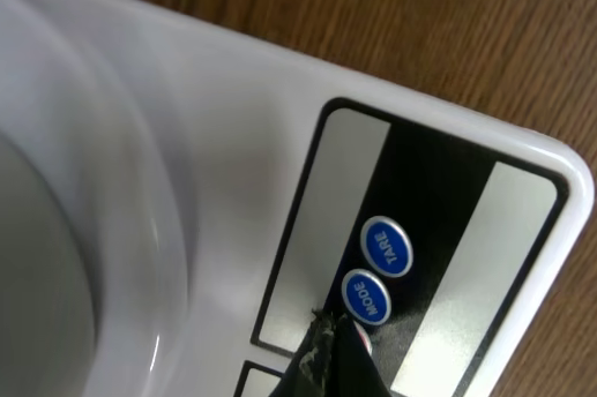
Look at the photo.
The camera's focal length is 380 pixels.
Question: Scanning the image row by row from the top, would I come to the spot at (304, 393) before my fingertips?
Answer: No.

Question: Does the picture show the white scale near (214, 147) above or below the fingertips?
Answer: In the picture, the white scale near (214, 147) is above the fingertips.

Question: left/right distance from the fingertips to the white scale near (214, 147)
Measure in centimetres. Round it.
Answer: 3 cm to the left, more or less.

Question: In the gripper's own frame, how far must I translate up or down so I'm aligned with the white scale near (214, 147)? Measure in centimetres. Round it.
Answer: Move the gripper 4 cm up.

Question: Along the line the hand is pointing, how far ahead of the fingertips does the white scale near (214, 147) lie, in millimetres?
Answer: 17 mm from the fingertips.

